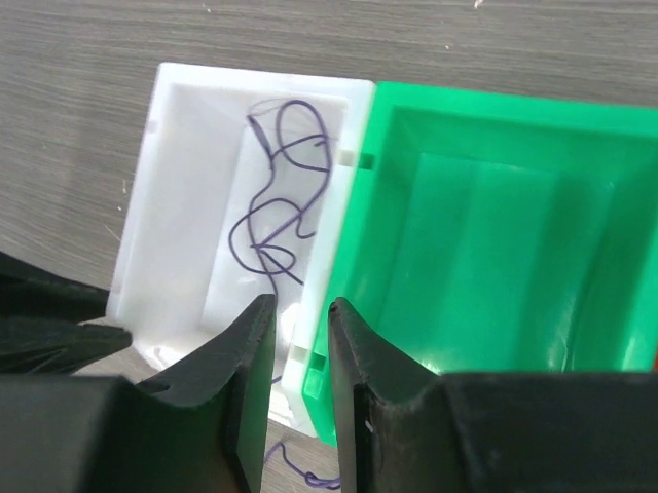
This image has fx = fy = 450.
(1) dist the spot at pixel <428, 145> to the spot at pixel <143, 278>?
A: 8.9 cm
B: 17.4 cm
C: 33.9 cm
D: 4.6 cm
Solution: B
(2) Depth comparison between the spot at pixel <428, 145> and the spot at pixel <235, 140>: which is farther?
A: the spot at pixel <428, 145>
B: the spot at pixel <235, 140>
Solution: B
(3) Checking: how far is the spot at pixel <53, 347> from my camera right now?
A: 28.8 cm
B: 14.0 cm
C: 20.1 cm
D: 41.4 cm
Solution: C
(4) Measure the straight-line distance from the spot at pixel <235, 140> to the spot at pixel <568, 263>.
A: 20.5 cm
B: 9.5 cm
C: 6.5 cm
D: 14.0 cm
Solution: A
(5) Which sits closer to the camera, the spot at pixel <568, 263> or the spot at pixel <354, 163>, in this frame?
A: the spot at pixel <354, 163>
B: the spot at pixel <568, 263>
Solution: A
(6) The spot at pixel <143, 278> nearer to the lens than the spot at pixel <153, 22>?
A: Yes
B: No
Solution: A
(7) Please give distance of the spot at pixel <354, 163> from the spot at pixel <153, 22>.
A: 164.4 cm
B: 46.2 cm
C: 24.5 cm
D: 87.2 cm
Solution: C
